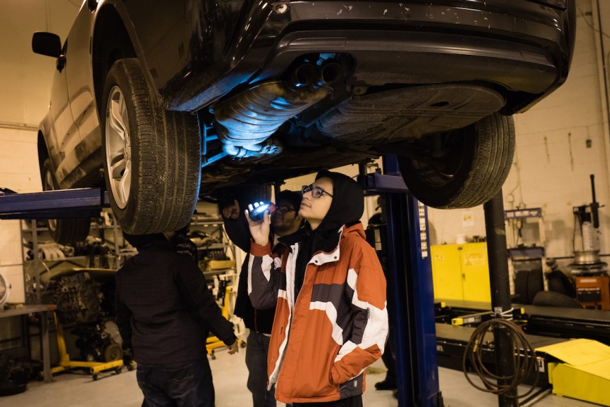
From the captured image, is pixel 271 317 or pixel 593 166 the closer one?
pixel 271 317

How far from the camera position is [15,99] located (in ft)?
21.9

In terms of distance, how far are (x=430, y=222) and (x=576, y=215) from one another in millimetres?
2389

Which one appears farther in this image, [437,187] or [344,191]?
[437,187]

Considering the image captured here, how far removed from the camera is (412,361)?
3.89 metres

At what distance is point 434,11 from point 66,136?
2468mm

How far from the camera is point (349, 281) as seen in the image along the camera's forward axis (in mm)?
1920

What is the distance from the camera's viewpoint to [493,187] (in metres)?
2.48

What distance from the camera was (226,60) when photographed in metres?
1.34

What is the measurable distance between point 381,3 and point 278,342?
1341mm

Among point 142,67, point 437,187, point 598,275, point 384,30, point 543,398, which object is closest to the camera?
point 384,30

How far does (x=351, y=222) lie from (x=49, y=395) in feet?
15.6

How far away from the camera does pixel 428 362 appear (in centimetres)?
379

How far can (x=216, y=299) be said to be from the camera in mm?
7324

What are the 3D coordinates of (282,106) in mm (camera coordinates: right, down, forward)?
(-69, -302, 1559)

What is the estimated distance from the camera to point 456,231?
8.83m

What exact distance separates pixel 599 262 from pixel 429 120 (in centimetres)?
645

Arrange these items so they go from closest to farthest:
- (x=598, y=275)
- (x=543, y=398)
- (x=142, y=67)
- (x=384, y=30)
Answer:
(x=384, y=30), (x=142, y=67), (x=543, y=398), (x=598, y=275)

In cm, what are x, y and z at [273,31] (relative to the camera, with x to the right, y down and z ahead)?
(-8, -44, 127)

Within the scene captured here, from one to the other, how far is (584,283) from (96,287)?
6.54 meters

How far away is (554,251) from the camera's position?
312 inches

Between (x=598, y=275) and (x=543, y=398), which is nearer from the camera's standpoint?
(x=543, y=398)

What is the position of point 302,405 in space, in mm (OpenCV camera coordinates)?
(-11, 797, 1959)
